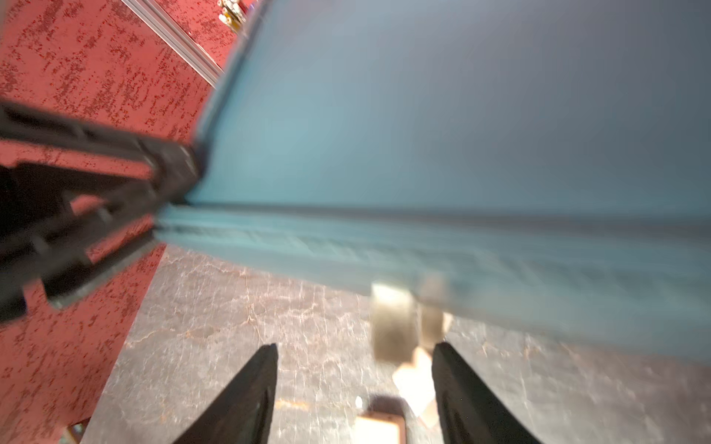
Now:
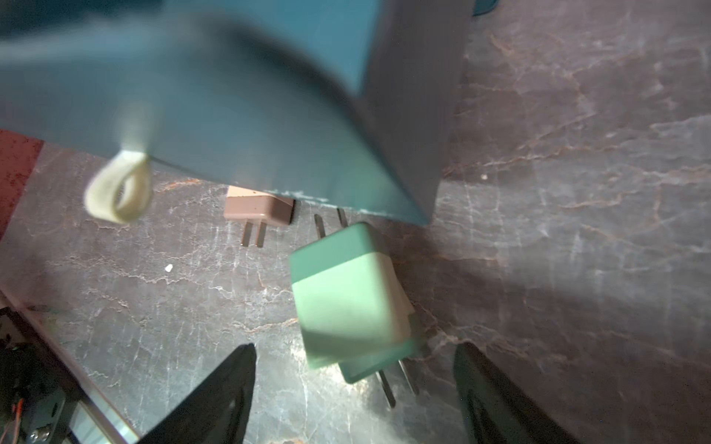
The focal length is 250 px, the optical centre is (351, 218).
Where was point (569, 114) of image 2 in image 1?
[640, 430]
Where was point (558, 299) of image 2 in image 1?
out of view
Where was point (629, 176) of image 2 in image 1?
out of view
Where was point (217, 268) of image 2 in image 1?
out of view
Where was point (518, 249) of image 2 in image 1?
out of view
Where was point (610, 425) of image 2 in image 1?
out of view
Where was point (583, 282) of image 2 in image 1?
out of view
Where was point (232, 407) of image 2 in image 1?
on the gripper
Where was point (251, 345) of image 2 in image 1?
on the gripper
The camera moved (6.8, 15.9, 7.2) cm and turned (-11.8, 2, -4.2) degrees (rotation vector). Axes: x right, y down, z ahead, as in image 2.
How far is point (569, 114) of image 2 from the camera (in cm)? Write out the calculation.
Same point in image 1: (640, 430)
Lens distortion: small, but non-square pixels can throw off triangulation
Depth ~ 12.6 cm
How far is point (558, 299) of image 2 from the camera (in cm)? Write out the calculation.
Same point in image 1: out of view, so can't triangulate
Depth ~ 11.2 cm
